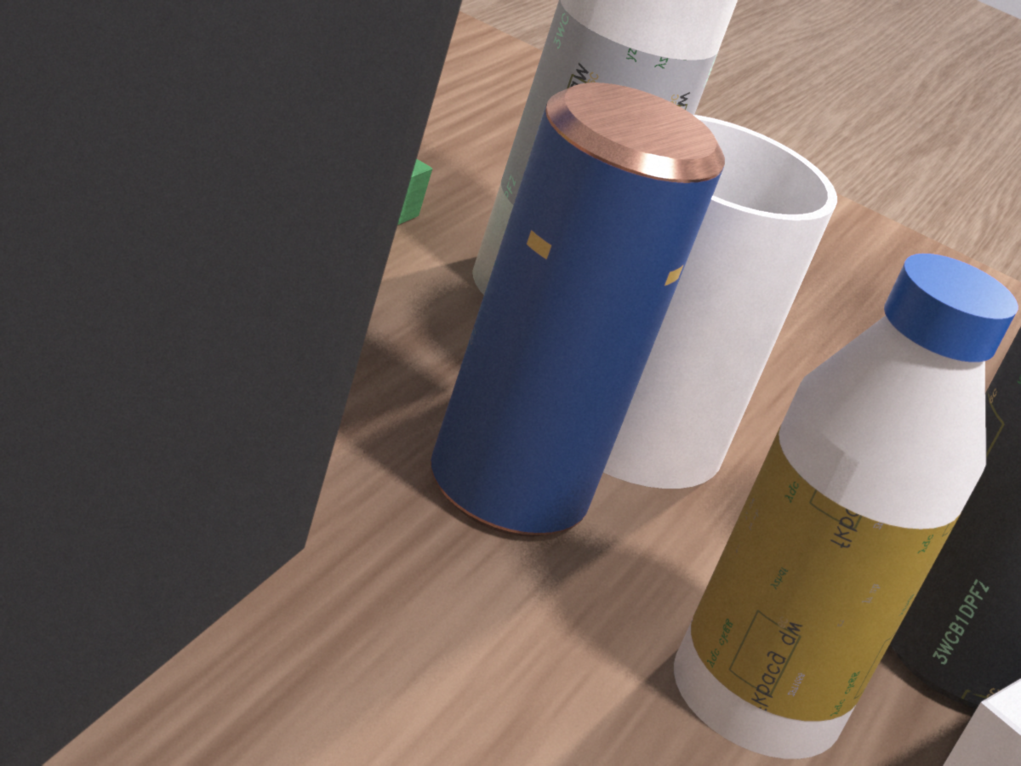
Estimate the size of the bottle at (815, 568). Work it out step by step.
True size ≈ 14.7 cm
Opposite edges: (725, 737), (976, 268)
Size in pixels = √((976 - 725)² + (737 - 268)²) = 532 px
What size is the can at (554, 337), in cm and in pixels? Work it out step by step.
True size ≈ 13.9 cm
Opposite edges: (481, 525), (651, 94)
Size in pixels = √((651 - 481)² + (525 - 94)²) = 463 px
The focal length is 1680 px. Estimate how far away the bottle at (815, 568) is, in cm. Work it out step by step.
Distance = focal length × true size / size in pixels = 1680 × 14.7 / 532 = 46.4 cm
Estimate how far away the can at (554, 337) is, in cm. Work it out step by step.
Distance = focal length × true size / size in pixels = 1680 × 13.9 / 463 = 50.4 cm
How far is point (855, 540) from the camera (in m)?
0.430
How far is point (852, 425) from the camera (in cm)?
42.2
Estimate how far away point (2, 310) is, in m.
0.204
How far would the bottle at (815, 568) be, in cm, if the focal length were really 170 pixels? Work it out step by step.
Distance = focal length × true size / size in pixels = 170 × 14.7 / 532 = 4.7 cm
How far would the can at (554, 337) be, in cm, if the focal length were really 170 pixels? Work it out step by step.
Distance = focal length × true size / size in pixels = 170 × 13.9 / 463 = 5.1 cm
